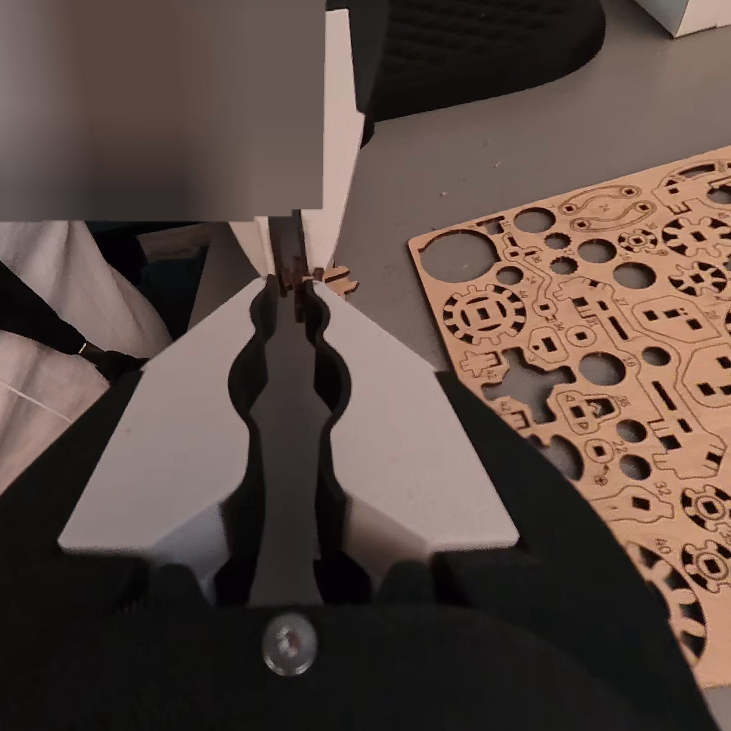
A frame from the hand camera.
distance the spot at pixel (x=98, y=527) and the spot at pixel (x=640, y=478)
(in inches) 5.8 inches
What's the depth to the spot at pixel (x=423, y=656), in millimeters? 54 millimeters
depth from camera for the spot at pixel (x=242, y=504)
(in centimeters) 7.1 centimeters
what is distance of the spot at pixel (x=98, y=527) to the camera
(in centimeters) 6.3 centimeters
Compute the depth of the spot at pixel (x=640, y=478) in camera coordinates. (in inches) 6.1 inches
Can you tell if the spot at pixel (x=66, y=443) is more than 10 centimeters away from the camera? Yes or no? No
